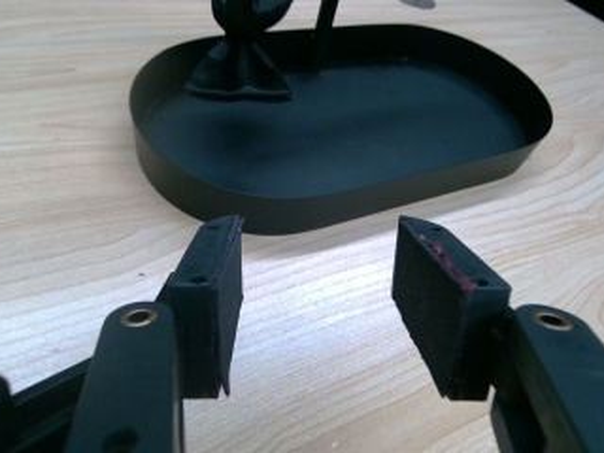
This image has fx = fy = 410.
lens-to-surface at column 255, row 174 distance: 0.242 metres
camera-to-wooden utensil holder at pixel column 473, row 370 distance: no wooden utensil holder in view
